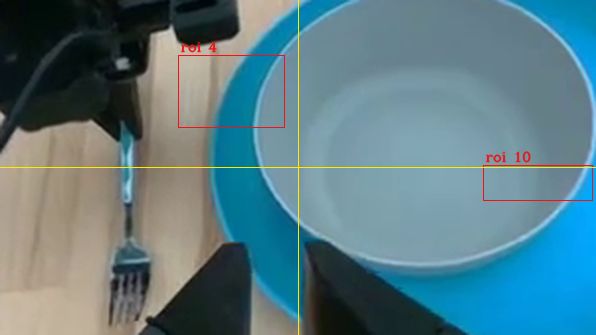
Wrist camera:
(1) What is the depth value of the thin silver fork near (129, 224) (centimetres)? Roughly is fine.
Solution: 38 cm
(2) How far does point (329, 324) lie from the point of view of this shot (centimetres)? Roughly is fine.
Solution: 9 cm
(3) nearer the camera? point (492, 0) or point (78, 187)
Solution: point (492, 0)
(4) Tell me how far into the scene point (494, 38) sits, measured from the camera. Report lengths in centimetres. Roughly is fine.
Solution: 36 cm
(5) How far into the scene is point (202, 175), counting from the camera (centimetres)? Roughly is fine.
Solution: 39 cm
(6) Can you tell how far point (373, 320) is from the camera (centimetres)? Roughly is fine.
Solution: 8 cm
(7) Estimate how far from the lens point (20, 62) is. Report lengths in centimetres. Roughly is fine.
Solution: 27 cm
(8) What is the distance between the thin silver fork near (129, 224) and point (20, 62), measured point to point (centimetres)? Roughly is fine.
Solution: 13 cm
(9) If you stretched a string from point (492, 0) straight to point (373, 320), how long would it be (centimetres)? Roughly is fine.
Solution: 30 cm
